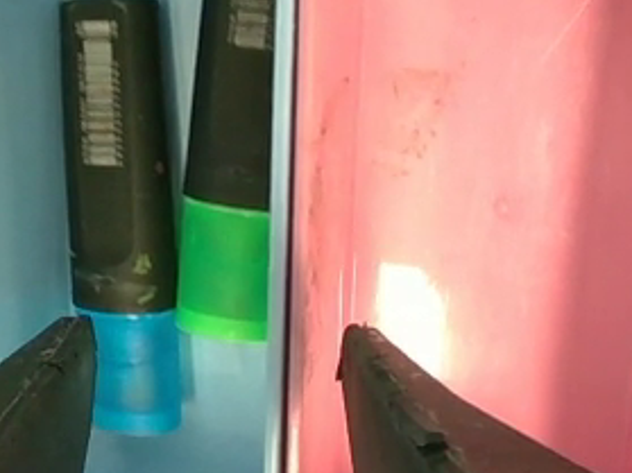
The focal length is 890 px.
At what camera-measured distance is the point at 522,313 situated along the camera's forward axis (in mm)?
213

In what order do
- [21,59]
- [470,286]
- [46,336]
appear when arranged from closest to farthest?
[46,336] → [21,59] → [470,286]

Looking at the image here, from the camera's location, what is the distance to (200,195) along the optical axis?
197 millimetres

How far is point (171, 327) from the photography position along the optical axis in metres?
0.211

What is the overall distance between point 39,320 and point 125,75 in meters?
0.062

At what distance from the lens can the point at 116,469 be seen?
236mm

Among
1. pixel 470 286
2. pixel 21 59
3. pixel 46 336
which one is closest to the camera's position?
pixel 46 336

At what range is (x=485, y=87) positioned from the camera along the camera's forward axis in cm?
20.0

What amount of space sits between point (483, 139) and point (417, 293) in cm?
4.0

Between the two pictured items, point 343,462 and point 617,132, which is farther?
point 343,462

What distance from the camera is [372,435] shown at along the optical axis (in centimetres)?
11.9

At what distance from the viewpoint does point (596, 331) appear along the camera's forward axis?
0.212m

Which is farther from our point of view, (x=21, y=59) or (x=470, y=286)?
(x=470, y=286)

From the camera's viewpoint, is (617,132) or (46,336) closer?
(46,336)

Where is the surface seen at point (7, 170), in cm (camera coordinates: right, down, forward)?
(-6.7, -1.4, 18.7)

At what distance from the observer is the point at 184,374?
227 mm

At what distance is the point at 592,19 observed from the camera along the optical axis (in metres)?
0.193

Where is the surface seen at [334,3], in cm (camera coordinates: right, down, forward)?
(0.3, -4.1, 15.4)

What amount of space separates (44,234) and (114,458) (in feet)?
0.224

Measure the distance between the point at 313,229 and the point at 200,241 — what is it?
0.057 meters

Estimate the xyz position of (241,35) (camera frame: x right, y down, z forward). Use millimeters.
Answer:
(-16, -43, 188)

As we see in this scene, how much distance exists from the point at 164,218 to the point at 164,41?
0.137 ft

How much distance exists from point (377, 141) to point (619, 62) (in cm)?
5.4
